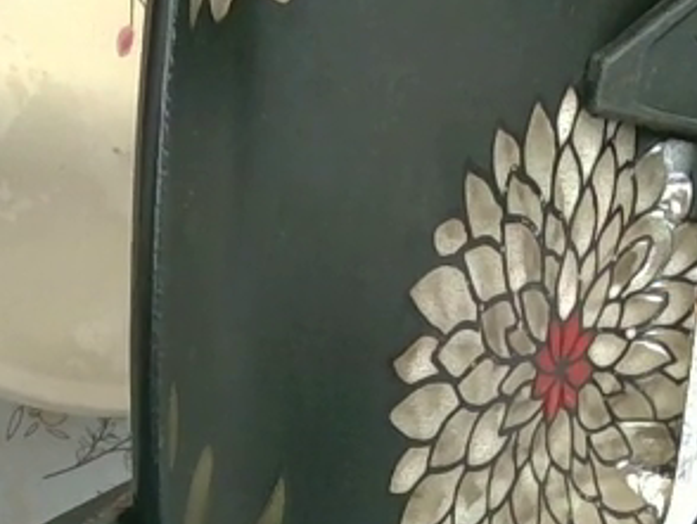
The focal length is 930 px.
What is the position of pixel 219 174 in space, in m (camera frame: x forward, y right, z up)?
(0.132, -0.017, 0.011)

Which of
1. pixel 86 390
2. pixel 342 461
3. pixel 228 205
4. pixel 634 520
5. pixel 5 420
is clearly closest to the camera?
pixel 228 205

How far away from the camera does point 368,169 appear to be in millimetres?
164

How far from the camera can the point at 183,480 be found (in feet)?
0.418

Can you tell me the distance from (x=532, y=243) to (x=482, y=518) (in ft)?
0.204

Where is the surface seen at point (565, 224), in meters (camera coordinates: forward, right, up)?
(0.218, 0.051, 0.009)

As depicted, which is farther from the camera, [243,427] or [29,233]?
[29,233]

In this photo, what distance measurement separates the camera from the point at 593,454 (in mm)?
236

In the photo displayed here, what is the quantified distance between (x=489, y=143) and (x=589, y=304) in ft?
0.206

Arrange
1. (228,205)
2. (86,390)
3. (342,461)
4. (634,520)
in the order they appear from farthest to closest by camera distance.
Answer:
(86,390)
(634,520)
(342,461)
(228,205)

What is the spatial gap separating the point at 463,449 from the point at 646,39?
0.108 metres

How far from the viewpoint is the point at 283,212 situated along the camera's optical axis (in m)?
0.148

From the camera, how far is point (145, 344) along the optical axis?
0.119 meters

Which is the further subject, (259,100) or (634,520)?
(634,520)

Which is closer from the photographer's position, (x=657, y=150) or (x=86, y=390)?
(x=657, y=150)

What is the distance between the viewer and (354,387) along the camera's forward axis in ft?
0.545

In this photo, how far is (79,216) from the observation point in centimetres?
31.0

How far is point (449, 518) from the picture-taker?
18.8 cm

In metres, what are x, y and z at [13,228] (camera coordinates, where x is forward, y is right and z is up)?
(0.293, -0.099, 0.009)

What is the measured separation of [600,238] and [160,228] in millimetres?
142

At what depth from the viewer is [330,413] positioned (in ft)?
0.529

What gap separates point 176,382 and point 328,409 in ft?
0.137

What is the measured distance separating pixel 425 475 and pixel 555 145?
3.19 inches
